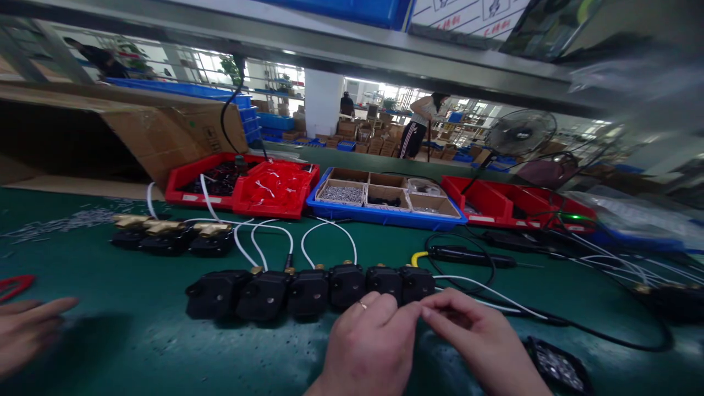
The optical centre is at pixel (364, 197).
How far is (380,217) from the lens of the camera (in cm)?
46.0

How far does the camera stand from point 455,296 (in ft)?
0.71

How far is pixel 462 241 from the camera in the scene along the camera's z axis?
45.1cm

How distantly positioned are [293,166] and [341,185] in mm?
159

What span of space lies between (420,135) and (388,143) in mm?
557

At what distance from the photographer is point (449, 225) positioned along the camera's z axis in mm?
497

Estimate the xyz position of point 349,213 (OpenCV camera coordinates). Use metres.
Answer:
(-0.041, 0.055, 0.459)

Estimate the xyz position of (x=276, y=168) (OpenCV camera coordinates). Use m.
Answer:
(-0.246, -0.107, 0.481)

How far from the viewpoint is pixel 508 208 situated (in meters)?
0.54

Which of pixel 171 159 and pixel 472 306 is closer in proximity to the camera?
pixel 472 306

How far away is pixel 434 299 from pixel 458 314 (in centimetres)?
4.6

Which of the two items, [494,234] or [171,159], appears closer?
[171,159]

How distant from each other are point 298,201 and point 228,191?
19.3 cm

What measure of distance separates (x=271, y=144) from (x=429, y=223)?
1024 millimetres

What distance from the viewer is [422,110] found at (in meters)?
2.02

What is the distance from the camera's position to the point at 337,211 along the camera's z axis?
46.1cm

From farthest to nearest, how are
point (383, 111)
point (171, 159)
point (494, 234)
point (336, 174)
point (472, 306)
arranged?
point (383, 111)
point (336, 174)
point (494, 234)
point (171, 159)
point (472, 306)

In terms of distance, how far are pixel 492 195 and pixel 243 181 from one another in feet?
2.49

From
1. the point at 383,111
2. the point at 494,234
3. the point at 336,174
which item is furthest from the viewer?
the point at 383,111

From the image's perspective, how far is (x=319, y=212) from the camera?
47.0 cm

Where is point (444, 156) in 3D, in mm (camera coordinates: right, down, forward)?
(1708, -1166, 3680)

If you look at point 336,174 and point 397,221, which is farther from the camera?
point 336,174

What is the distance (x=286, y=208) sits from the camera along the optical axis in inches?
16.69
